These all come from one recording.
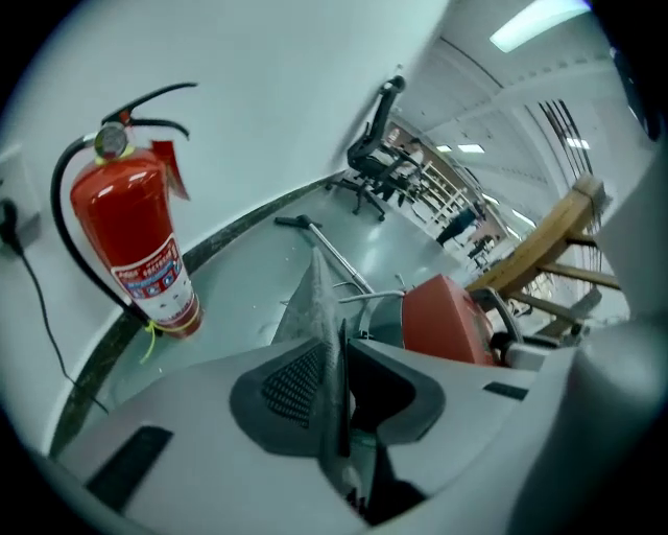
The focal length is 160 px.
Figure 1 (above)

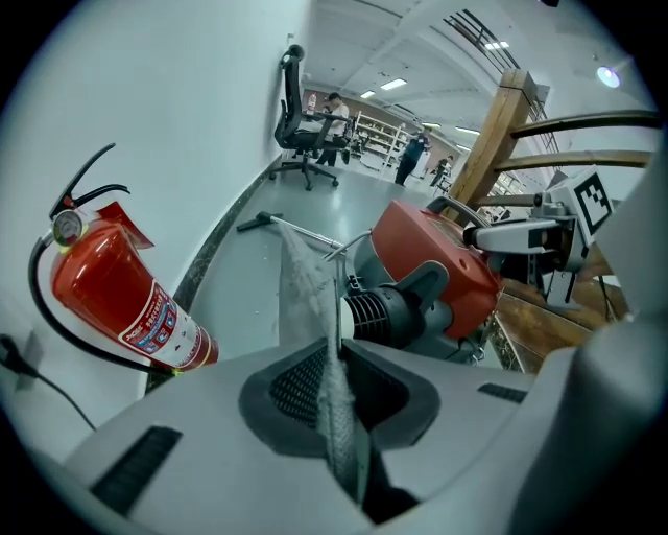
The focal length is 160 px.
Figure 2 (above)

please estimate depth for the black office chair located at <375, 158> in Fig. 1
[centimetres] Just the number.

106.6

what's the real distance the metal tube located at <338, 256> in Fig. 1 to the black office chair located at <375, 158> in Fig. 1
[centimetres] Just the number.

91.2

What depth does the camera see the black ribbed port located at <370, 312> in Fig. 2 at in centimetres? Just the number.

12.4

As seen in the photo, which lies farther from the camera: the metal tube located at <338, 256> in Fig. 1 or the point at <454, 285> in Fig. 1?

metal tube located at <338, 256> in Fig. 1

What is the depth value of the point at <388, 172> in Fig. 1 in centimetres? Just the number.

109.1

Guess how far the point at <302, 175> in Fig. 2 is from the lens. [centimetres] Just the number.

155.6

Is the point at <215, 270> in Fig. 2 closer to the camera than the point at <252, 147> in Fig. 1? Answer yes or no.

no

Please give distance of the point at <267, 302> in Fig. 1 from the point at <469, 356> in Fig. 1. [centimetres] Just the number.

50.7

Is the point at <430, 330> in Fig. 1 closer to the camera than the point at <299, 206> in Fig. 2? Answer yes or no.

yes

